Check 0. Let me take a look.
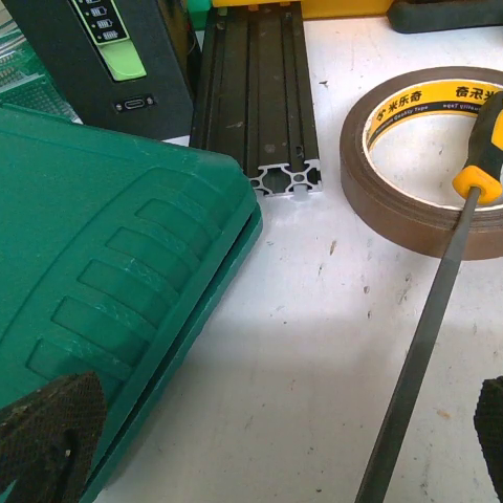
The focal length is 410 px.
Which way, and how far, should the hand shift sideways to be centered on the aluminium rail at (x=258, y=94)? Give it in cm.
Maybe 1.9cm left.
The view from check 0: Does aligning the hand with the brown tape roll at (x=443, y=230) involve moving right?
Yep
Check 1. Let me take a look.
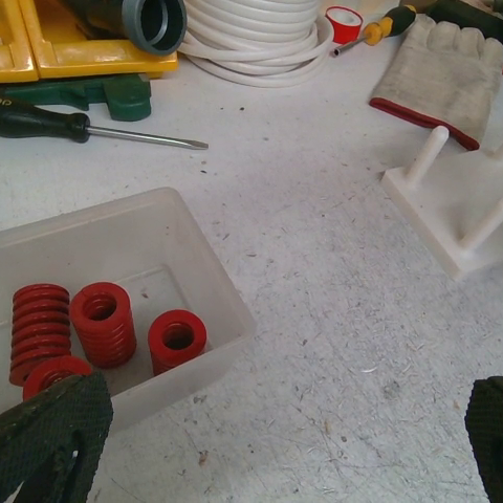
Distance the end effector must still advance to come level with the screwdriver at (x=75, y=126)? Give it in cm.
Looks like 26.9cm.
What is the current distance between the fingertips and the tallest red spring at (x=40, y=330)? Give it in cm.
It measures 18.4cm.
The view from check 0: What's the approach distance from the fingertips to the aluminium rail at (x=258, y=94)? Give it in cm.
15.1cm from the fingertips.
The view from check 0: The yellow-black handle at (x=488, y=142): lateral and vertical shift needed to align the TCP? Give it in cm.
You'd go 7.6cm right and 4.4cm up.
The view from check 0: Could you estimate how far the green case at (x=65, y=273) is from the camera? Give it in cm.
Close to 12.4cm.
